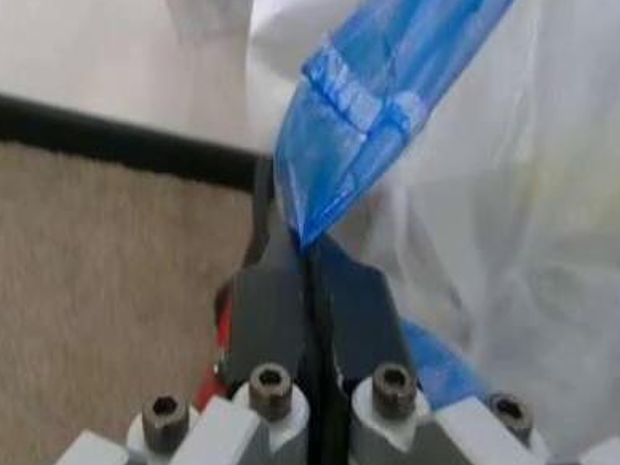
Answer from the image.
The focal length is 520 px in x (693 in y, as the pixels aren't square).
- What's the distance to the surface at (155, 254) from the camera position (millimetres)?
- 582 millimetres
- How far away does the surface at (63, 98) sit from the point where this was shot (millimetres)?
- 541 millimetres
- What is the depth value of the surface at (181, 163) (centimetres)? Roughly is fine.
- 63 centimetres
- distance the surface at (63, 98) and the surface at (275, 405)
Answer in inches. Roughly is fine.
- 21 inches
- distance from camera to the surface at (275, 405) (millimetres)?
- 86 millimetres
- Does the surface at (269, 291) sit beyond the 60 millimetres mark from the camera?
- Yes
